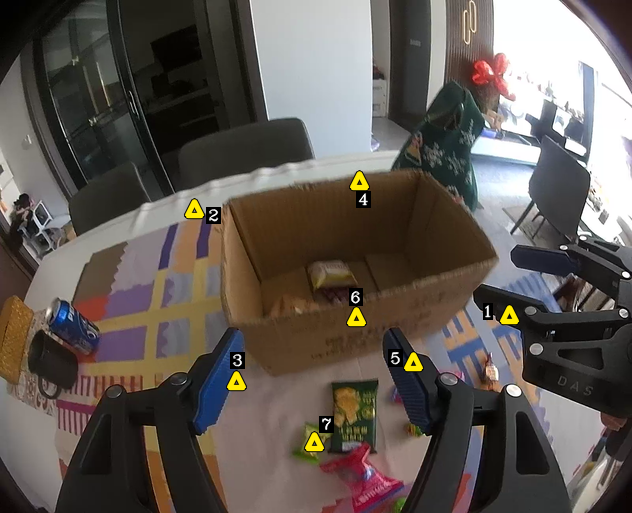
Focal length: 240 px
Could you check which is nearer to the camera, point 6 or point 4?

point 6

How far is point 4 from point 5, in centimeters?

21.4 cm

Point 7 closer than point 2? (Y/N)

Y

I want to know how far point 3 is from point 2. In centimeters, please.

41.3 cm

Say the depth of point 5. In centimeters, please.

8.3 cm

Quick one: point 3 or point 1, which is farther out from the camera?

point 3

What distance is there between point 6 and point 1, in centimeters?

10.5 cm

